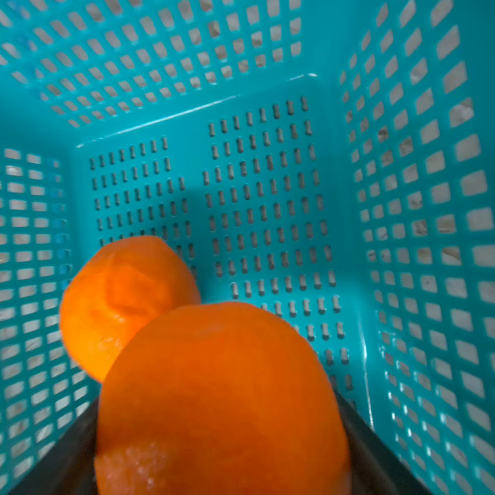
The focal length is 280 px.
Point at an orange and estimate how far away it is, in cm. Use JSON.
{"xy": [204, 411], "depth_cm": 7.1}
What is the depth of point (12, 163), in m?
0.193
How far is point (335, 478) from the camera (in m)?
0.072
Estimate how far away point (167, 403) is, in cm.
7.2
